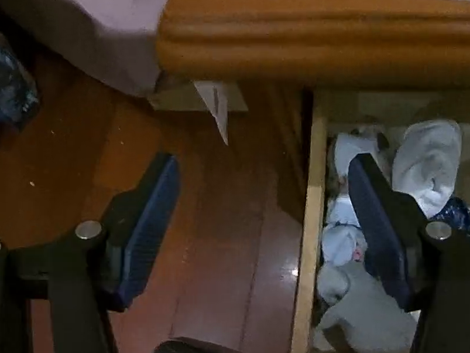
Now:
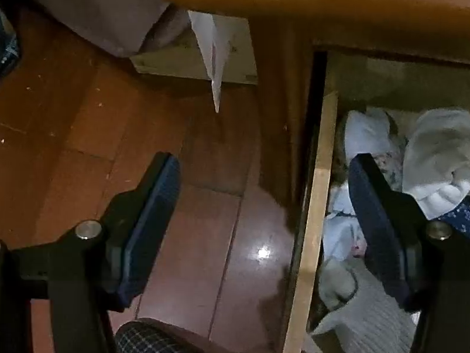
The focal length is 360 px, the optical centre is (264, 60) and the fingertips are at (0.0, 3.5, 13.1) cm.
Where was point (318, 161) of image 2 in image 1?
[310, 180]
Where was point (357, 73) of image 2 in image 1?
[349, 96]
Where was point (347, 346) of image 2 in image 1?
[351, 340]
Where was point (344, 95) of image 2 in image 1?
[334, 119]
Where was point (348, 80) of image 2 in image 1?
[337, 105]
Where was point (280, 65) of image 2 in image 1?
[268, 107]
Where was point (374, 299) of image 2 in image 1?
[374, 298]
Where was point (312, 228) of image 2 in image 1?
[309, 238]
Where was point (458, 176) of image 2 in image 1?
[438, 182]
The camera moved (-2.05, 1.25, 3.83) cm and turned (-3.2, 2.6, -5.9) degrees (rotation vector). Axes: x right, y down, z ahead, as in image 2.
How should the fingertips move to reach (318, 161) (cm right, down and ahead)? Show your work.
In image 1: (310, 180)
Lens distortion: small
Corrected for the turn = (310, 180) rotated by (3.2, -2.6, 5.9) degrees = (282, 161)
Shift in x = 282 − 318 = -36 px
Pixels from centre = 282 − 264 = 18 px
Depth = (focal length × move right − pixels from centre × move ahead) / shift = (360 × (-2.05) − 18 × 3.83) / (-36) = (-738 − 68.94) / (-36) = -806.94 / (-36) = 22.4 cm
Right of the camera ≈ 3.5 cm
Down from the camera ≈ 6.5 cm
From the fingertips = (right, down, depth) − fingertips = (3.5, 6.5, 22.4) − (0.0, 3.5, 13.1) = (3.5, 3.0, 9.3) cm
Between the fingers? no
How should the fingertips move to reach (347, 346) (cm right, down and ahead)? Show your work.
In image 1: (351, 340)
Lens distortion: too large to triangulate
Estimated depth ≈ 16.6 cm
Right of the camera ≈ 5.2 cm
Down from the camera ≈ 17.7 cm
From the fingertips = (right, down, depth) − fingertips = (5.2, 17.7, 16.6) − (0.0, 3.5, 13.1) = (5.2, 14.2, 3.5) cm
Between the fingers? no
